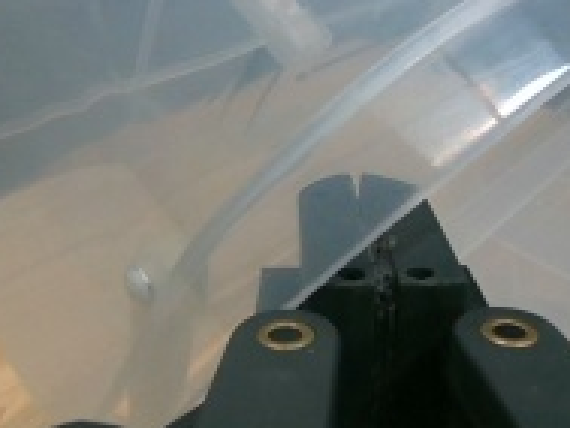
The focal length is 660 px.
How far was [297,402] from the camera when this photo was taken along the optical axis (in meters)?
0.065

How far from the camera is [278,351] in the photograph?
0.243 ft

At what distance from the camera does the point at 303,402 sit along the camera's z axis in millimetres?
65

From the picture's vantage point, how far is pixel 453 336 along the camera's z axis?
7.6 cm

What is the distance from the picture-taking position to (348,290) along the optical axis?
87mm

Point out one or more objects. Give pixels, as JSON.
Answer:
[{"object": "lid", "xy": [125, 107]}]

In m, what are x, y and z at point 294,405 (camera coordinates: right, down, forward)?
(0.001, 0.019, 0.065)

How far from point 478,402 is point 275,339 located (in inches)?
0.96

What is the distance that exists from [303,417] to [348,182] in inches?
1.48

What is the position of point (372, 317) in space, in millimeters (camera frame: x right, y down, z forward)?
(12, 14, 87)

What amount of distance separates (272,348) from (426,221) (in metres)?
0.039

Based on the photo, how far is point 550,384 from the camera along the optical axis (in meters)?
0.066

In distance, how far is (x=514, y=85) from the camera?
85 millimetres

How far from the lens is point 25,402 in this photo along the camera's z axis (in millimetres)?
352
